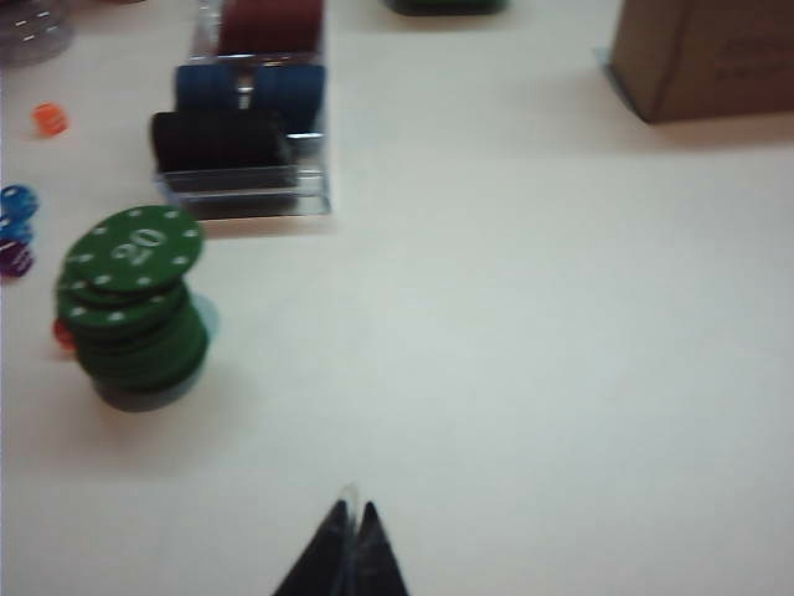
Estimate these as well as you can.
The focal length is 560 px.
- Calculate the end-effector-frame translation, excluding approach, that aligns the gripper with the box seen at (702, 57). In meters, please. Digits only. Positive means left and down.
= [-0.154, -0.048]
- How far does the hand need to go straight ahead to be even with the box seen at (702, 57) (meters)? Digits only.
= 0.242
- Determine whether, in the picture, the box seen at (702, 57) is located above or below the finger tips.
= above
